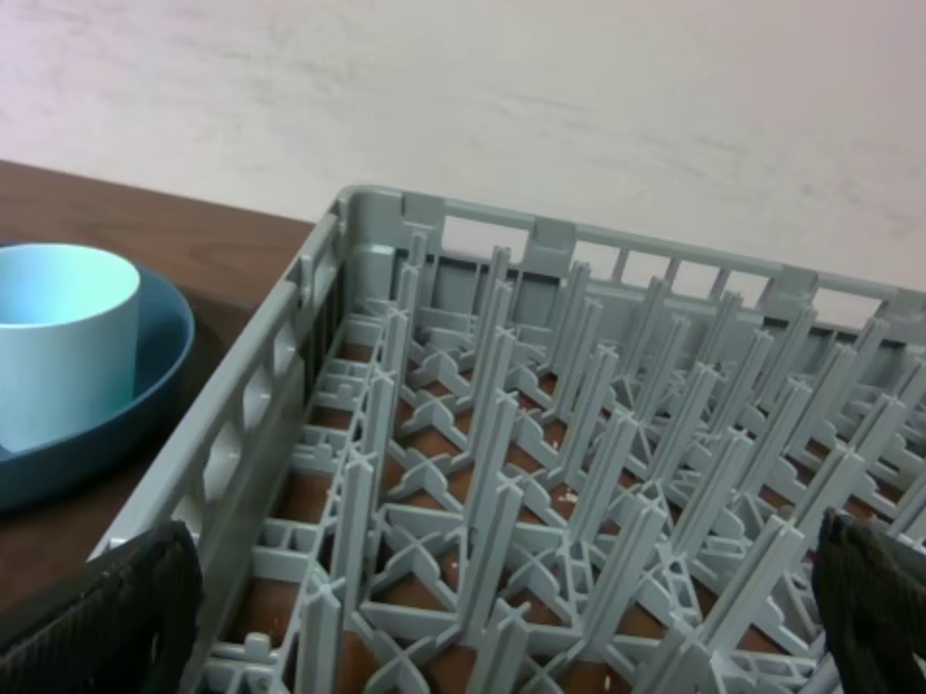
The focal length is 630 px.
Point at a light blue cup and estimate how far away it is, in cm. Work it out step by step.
Position in the image: (31, 301)
Opposite edges: (14, 248), (98, 421)
Apparent size = sqrt((98 - 14)**2 + (421 - 248)**2) = 192 px
True size ~ 8.9 cm
Distance = focal length * true size / apparent size = 630 * 8.9 / 192 = 29.2 cm
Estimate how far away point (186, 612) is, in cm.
9.4
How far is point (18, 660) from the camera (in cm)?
6.3
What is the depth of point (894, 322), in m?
0.479
